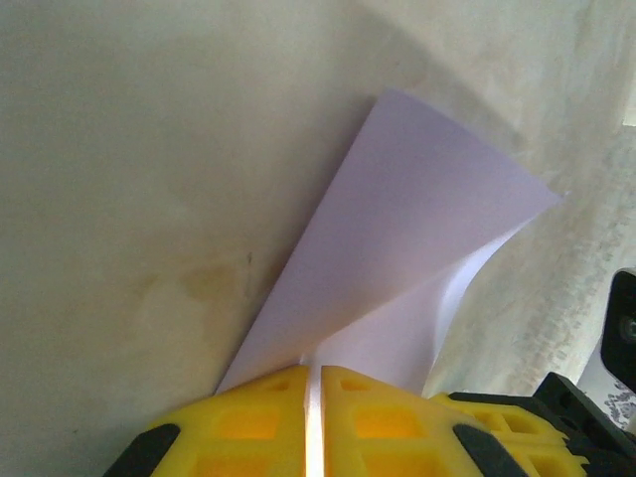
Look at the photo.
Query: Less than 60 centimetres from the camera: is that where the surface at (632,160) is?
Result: yes
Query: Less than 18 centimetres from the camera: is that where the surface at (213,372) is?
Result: yes
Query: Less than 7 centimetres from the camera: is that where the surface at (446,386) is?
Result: no
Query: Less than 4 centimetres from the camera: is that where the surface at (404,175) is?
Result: no
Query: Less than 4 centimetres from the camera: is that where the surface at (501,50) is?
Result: no
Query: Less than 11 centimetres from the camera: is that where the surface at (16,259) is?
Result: yes
